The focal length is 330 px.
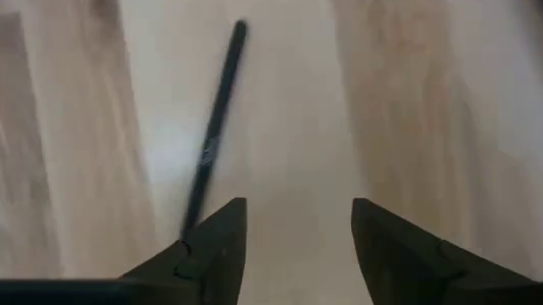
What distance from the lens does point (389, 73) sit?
0.450ft

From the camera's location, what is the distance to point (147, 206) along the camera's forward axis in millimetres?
140

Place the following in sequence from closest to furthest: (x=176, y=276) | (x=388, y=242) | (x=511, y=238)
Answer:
(x=176, y=276), (x=388, y=242), (x=511, y=238)

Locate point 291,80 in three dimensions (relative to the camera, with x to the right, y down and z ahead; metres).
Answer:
(0.008, -0.030, 0.139)

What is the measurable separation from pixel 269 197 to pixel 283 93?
0.144 feet

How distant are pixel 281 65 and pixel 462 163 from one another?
0.086 meters

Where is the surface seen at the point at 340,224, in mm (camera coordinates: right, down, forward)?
(29, 30, 137)

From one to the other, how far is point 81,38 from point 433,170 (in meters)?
0.159

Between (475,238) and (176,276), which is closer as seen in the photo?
(176,276)

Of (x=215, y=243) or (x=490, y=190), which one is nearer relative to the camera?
(x=215, y=243)

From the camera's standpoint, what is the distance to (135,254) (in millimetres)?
140

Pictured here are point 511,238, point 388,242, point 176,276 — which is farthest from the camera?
point 511,238

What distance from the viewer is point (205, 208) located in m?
0.139

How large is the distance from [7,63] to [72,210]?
7.0 centimetres

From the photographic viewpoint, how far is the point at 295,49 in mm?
139

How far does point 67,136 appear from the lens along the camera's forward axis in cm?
14.2

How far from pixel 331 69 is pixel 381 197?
0.187 feet

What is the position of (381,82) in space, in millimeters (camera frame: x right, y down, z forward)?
(46, -29, 137)

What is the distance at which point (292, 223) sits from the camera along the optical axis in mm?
138

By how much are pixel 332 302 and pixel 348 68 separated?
9.8 centimetres

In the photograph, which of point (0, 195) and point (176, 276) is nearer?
point (176, 276)

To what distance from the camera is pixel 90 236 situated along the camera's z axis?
0.141 metres

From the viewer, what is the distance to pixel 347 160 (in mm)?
138
